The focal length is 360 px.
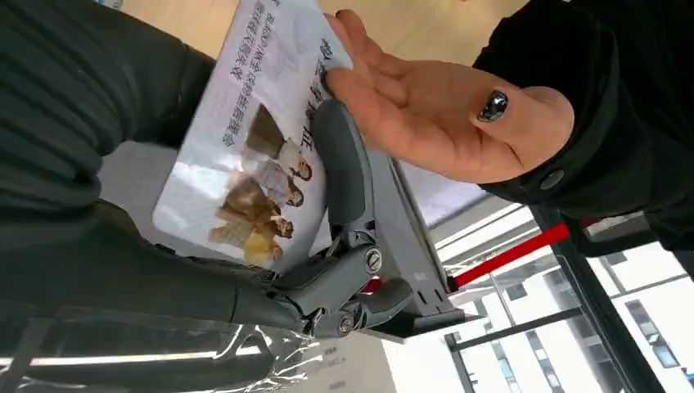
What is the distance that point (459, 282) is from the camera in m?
1.500

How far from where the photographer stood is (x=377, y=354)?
3.034 meters

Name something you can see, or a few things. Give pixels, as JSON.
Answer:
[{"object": "card", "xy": [253, 139]}]

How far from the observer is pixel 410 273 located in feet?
3.978

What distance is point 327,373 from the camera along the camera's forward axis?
11.178ft
